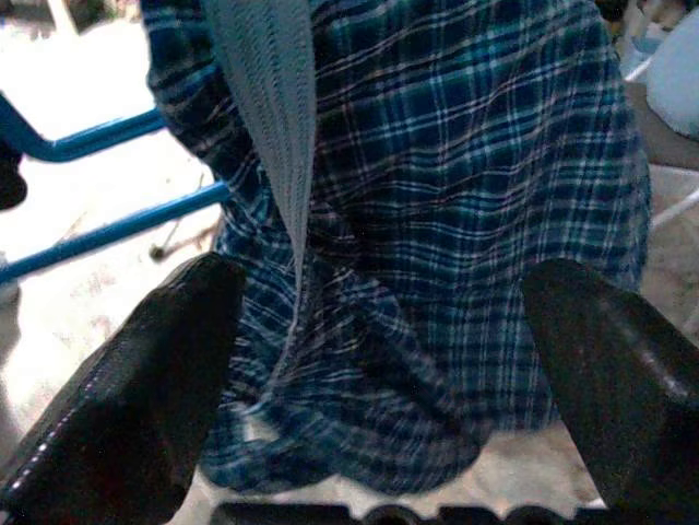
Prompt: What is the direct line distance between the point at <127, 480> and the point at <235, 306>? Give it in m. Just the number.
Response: 0.040

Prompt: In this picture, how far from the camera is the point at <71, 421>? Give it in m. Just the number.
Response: 0.055

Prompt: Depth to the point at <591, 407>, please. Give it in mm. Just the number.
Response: 77

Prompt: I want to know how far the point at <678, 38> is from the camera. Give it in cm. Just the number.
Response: 84.6

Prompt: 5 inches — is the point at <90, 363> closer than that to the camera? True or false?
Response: True

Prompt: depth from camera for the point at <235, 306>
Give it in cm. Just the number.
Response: 9.5

